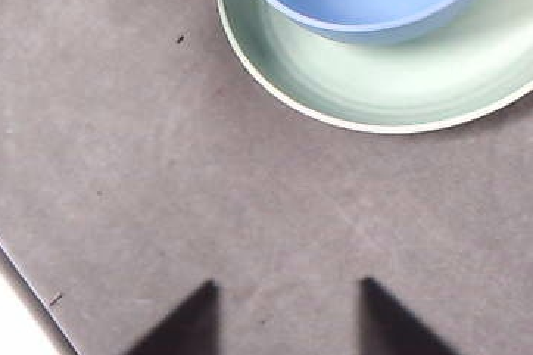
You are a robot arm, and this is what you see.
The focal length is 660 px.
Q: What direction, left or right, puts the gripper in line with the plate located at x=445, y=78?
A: right
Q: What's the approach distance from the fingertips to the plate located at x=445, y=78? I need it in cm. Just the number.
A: 21.6
